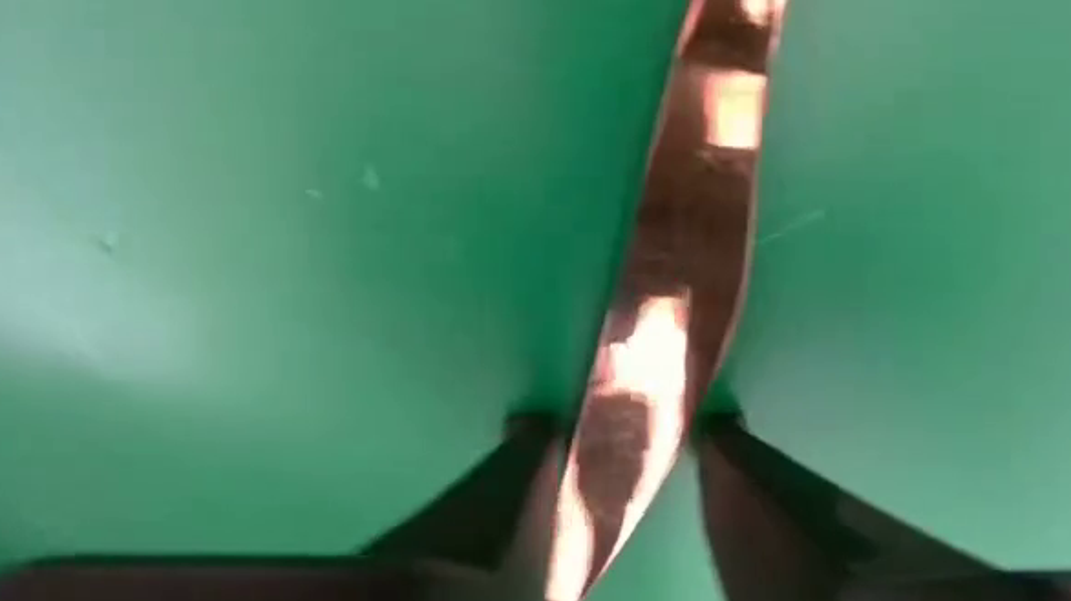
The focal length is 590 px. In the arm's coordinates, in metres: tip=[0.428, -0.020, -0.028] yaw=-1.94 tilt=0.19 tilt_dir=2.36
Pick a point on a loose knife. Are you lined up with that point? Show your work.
Loose knife: at (664, 329)
Spot straight below the gripper: (631, 432)
Error right in the picture ≈ 0.003 m
Error up in the picture ≈ 0.025 m
Picture right, in the arm's axes = (cos(yaw), sin(yaw)) = (cos(-1.94), sin(-1.94)) = (-0.361, -0.933)
Picture up, in the arm's axes = (-sin(yaw), cos(yaw)) = (0.933, -0.361)
Move = error right * picture right + error up * picture up = 0.003 * (-0.361, -0.933) + 0.025 * (0.933, -0.361) = (0.022, -0.012) m
Goal = tip + move = (0.428, -0.020) + (0.022, -0.012) = (0.450, -0.032) m
Distance to move = sqrt(0.022^2 + (-0.012)^2) = 0.025 m
Lined up (within 0.02 m)? 0.025 >= 0.02, so no
